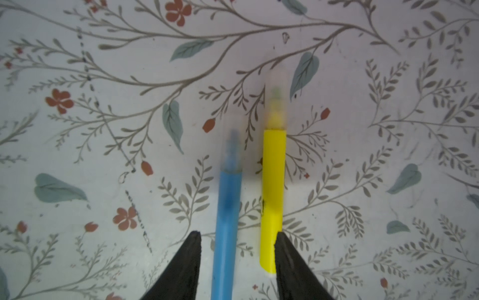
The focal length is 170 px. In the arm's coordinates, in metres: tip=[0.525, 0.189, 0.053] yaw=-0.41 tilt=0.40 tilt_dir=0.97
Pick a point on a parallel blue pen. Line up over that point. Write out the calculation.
Parallel blue pen: pixel (227, 207)
Where the gripper would land: (233, 223)
Gap right in the picture ≈ -0.003 m
Gap up in the picture ≈ 0.010 m
Picture right, in the arm's axes = (cos(yaw), sin(yaw)) = (cos(-0.41), sin(-0.41)) = (0.917, -0.399)
Picture up, in the arm's axes = (-sin(yaw), cos(yaw)) = (0.399, 0.917)
Move = gap right × picture right + gap up × picture up = -0.003 × (0.917, -0.399) + 0.010 × (0.399, 0.917) = (0.001, 0.010) m
Target = tip + move = (0.525, 0.189) + (0.001, 0.010) = (0.526, 0.199) m
Distance to move = √(0.001² + 0.010²) = 0.010 m
Lined up already (within 0.02 m)? 0.010 < 0.02, so yes
